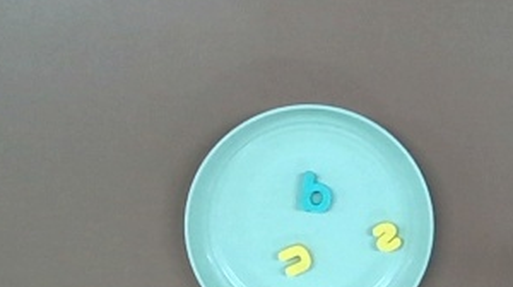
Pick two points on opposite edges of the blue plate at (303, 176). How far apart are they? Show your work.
Actual size ≈ 19.9 cm
Opposite edges: (185, 227), (433, 227)
Size in the image = 433 - 185 = 248 px
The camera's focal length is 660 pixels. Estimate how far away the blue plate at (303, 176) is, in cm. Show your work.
Depth = focal length · actual size / size in the image = 660 · 19.9 / 248 = 53.0 cm
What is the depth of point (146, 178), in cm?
54.8
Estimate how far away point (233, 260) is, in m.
0.551
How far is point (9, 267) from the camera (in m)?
0.563
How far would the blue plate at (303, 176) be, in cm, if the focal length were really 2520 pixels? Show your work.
Depth = focal length · actual size / size in the image = 2520 · 19.9 / 248 = 202.2 cm
